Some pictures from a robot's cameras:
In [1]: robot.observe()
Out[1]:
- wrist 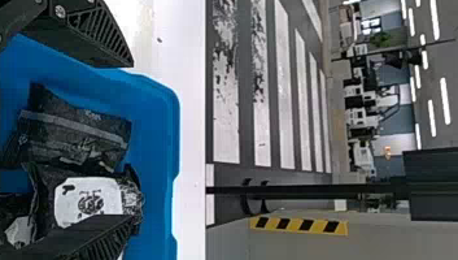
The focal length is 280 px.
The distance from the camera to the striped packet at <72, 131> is 0.30 meters.
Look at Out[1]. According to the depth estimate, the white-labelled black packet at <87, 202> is 0.28 meters from the camera.
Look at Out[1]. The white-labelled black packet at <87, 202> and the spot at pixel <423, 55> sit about 7.51 meters from each other.
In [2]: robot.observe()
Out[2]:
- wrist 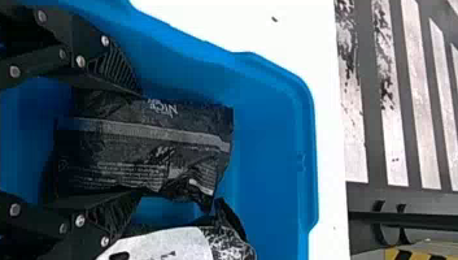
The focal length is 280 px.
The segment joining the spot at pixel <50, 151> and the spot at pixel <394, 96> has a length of 2.85 meters.
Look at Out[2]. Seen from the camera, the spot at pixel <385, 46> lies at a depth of 2.58 meters.
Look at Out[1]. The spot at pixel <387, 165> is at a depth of 6.70 meters.
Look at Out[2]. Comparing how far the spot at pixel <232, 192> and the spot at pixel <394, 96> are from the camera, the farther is the spot at pixel <394, 96>.
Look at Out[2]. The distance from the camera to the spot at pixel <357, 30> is 2.26 meters.
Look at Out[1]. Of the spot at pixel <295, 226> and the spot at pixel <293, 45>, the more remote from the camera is the spot at pixel <293, 45>.
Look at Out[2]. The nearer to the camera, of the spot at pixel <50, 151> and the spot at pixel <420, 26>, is the spot at pixel <50, 151>.
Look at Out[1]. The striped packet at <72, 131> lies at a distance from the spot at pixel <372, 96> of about 7.65 meters.
